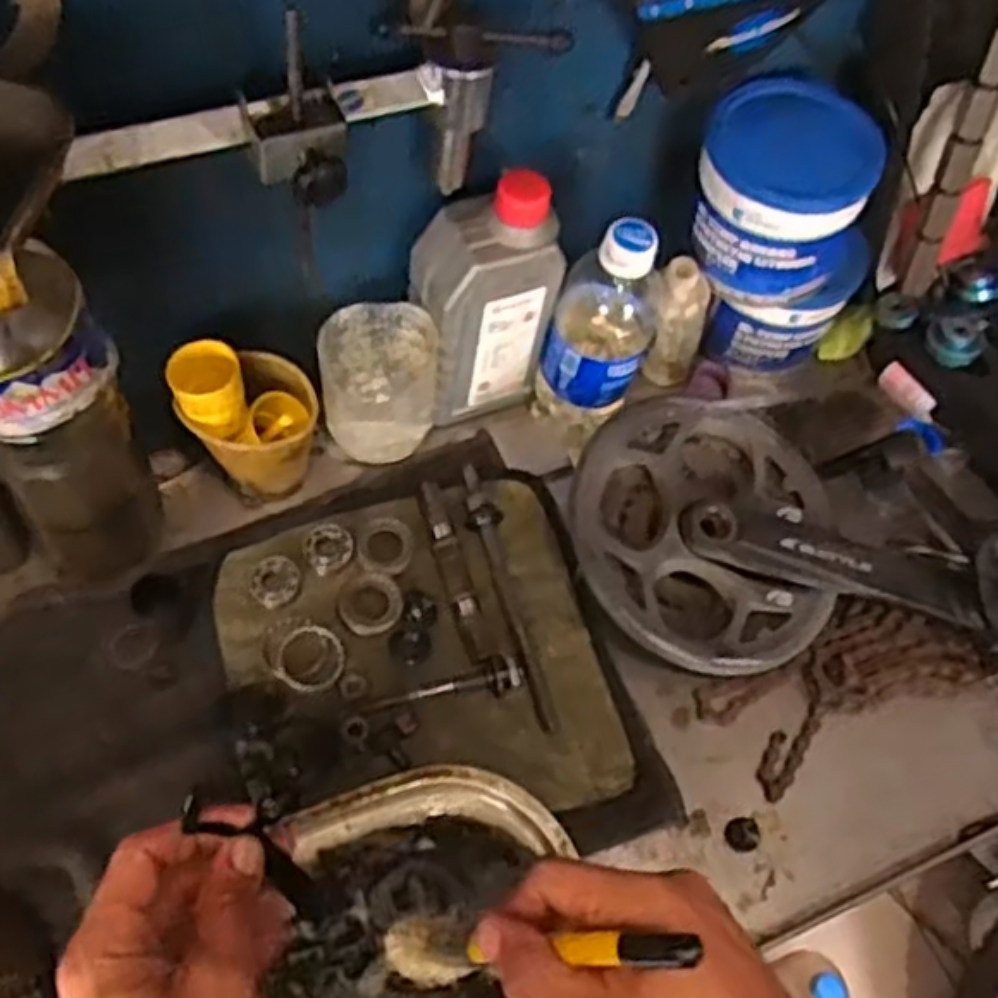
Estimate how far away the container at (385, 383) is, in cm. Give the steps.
Opposite edges: (378, 302), (378, 465)
Actual size ≈ 10.3 cm
Size in pixels = 465 − 302 = 163 px
Focal length ≈ 1050 px
Depth = focal length × actual size / size in pixels = 1050 × 10.3 / 163 = 66.3 cm
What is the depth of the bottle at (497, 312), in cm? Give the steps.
Opposite edges: (509, 168), (508, 405)
Actual size ≈ 14.7 cm
Size in pixels = √((509 − 508)² + (405 − 168)²) = 237 px
Depth = focal length × actual size / size in pixels = 1050 × 14.7 / 237 = 65.1 cm
